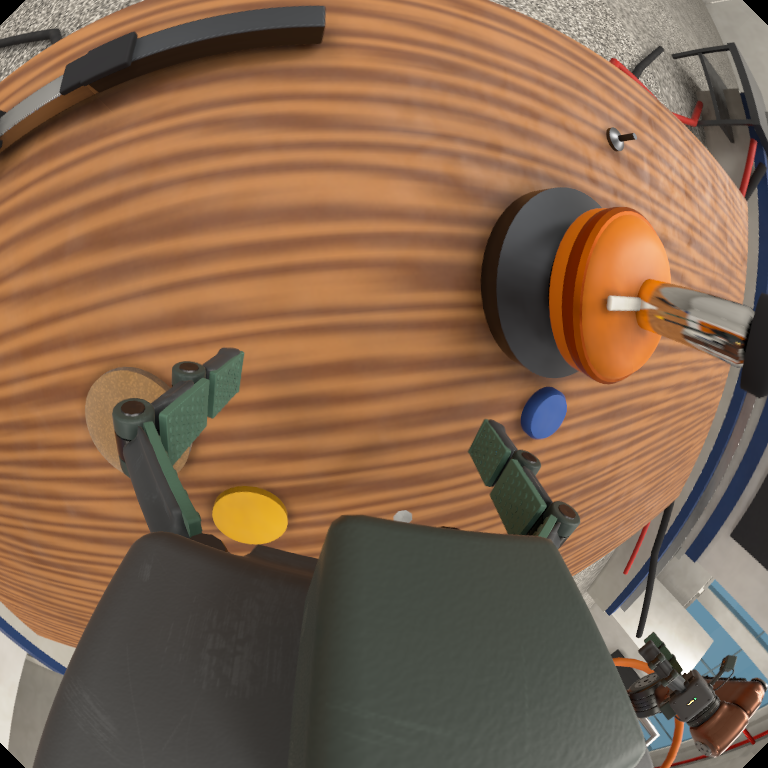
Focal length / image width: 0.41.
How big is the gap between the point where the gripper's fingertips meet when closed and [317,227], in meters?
0.119

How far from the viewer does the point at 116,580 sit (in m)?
0.028

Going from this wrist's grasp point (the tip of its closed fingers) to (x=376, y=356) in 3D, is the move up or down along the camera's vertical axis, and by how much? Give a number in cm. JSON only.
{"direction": "up", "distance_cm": 3.2}

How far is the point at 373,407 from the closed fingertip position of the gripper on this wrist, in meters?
0.075

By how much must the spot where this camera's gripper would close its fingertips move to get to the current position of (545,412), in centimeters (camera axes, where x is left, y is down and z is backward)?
(-16.9, 1.6, -11.0)

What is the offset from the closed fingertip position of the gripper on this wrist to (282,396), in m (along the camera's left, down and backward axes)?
(0.063, -0.003, -0.052)

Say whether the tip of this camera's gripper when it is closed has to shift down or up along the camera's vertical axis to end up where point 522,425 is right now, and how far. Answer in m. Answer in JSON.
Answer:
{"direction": "down", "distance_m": 0.030}

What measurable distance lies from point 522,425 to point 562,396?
51 mm

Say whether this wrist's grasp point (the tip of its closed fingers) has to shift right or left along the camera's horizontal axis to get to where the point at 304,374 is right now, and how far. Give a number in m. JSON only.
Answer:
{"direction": "left", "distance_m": 0.046}

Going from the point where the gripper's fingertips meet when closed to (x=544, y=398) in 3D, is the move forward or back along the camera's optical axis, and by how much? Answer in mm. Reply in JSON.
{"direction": "forward", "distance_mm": 106}

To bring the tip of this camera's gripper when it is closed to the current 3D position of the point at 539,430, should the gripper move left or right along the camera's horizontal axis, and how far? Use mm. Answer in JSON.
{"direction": "right", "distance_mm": 167}

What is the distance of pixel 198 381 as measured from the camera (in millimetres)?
115

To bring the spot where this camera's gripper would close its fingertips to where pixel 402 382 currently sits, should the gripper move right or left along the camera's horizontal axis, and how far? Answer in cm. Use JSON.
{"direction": "right", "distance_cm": 2.6}

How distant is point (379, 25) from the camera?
126mm

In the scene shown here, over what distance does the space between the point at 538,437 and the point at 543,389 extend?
0.050 metres

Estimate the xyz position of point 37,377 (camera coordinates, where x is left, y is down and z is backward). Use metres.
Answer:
(0.295, -0.006, -0.153)

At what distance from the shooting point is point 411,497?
0.296m

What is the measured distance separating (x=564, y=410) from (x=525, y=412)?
49 millimetres

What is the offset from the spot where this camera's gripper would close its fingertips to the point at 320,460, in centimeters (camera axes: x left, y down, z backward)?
(4.1, 5.1, -8.1)

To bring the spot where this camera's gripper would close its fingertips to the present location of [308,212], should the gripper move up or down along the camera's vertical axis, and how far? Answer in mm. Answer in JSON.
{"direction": "up", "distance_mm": 123}
